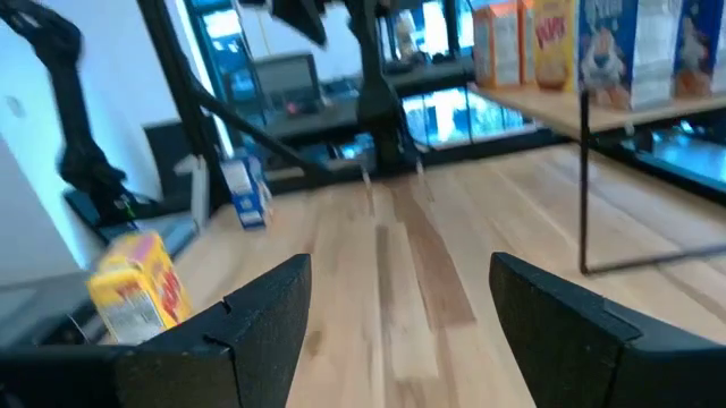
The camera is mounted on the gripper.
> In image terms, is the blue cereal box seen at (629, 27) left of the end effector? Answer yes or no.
no
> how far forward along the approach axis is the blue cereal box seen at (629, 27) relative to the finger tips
24.6cm
